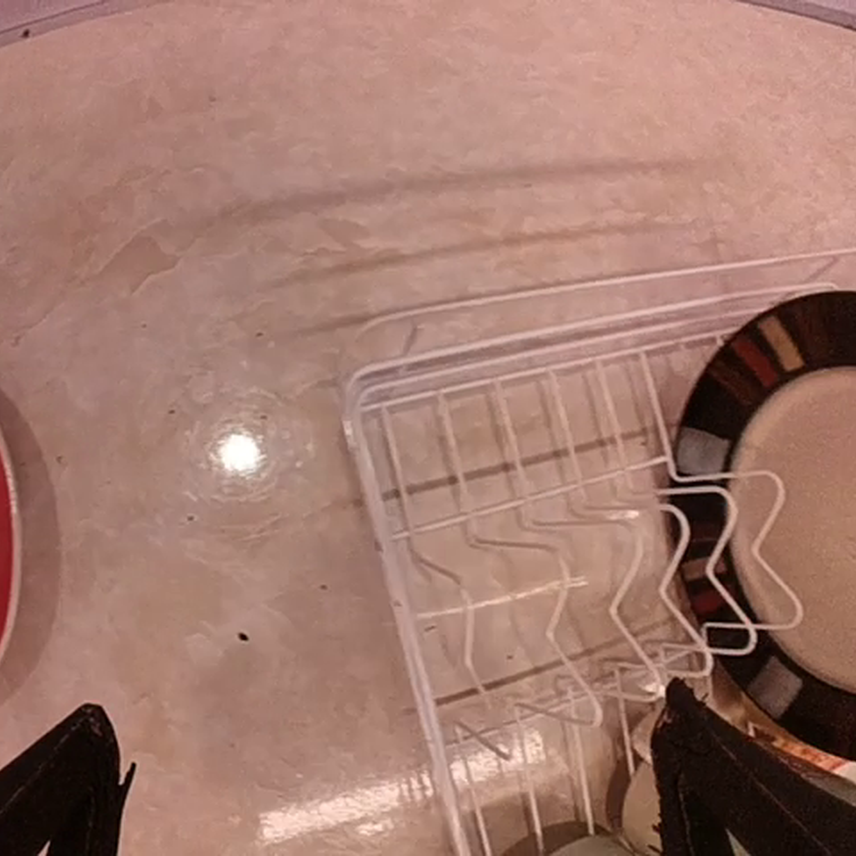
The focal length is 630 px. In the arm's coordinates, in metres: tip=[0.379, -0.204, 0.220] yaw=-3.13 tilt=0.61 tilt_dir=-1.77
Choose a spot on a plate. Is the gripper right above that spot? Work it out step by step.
Plate: pixel (821, 396)
Going straight down, the gripper lands at: (319, 591)
Error right in the picture ≈ 0.217 m
Error up in the picture ≈ 0.079 m
Picture right, in the arm's axes = (cos(yaw), sin(yaw)) = (cos(-3.13), sin(-3.13)) = (-1.000, -0.012)
Picture up, in the arm's axes = (-sin(yaw), cos(yaw)) = (0.012, -1.000)
Move = error right * picture right + error up * picture up = 0.217 * (-1.000, -0.012) + 0.079 * (0.012, -1.000) = (-0.216, -0.082) m
Target = tip + move = (0.379, -0.204) + (-0.216, -0.082) = (0.163, -0.286) m
Length of the move = sqrt((-0.216)^2 + (-0.082)^2) = 0.231 m
Lined up (within 0.02 m)? 0.231 >= 0.02, so no
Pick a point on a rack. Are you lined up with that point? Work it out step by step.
Rack: pixel (510, 418)
Going straight down, the gripper lands at: (319, 591)
Error right in the picture ≈ 0.103 m
Error up in the picture ≈ 0.087 m
Picture right, in the arm's axes = (cos(yaw), sin(yaw)) = (cos(-3.13), sin(-3.13)) = (-1.000, -0.012)
Picture up, in the arm's axes = (-sin(yaw), cos(yaw)) = (0.012, -1.000)
Move = error right * picture right + error up * picture up = 0.103 * (-1.000, -0.012) + 0.087 * (0.012, -1.000) = (-0.102, -0.088) m
Target = tip + move = (0.379, -0.204) + (-0.102, -0.088) = (0.277, -0.292) m
Length of the move = sqrt((-0.102)^2 + (-0.088)^2) = 0.135 m
Lined up (within 0.02 m)? 0.135 >= 0.02, so no
